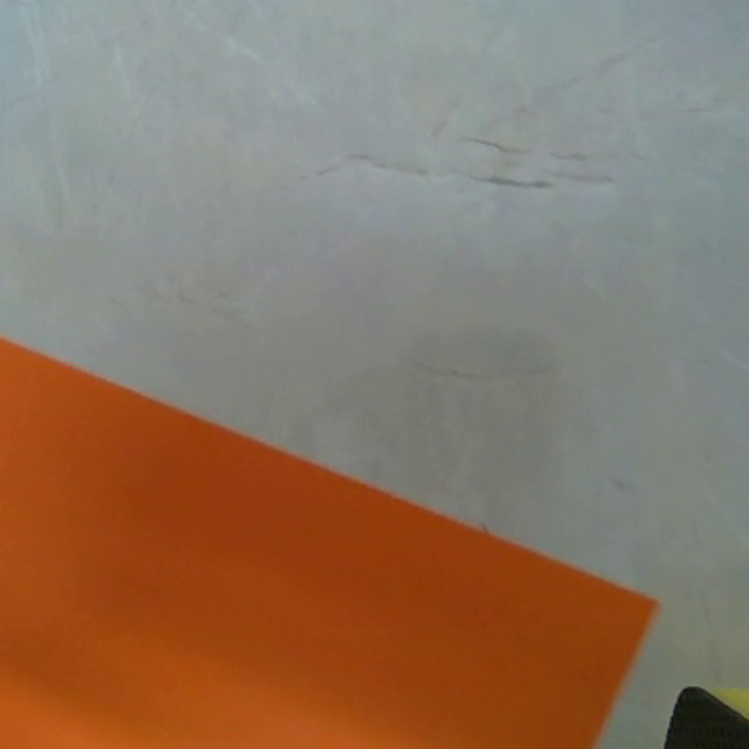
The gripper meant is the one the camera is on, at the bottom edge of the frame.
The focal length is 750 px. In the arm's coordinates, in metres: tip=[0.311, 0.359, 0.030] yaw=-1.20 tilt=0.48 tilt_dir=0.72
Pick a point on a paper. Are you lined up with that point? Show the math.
Paper: at (112, 655)
Spot straight below the gripper: (325, 682)
Offset right in the picture ≈ -0.034 m
Offset up in the picture ≈ 0.003 m
Picture right, in the arm's axes = (cos(yaw), sin(yaw)) = (cos(-1.20), sin(-1.20)) = (0.362, -0.932)
Picture up, in the arm's axes = (-sin(yaw), cos(yaw)) = (0.932, 0.362)
Move = offset right × picture right + offset up × picture up = -0.034 × (0.362, -0.932) + 0.003 × (0.932, 0.362) = (-0.010, 0.033) m
New position = tip + move = (0.311, 0.359) + (-0.010, 0.033) = (0.301, 0.392) m
Distance to move = √((-0.010)² + 0.033²) = 0.034 m
Lined up (within 0.02 m)? 0.034 ≥ 0.02, so no
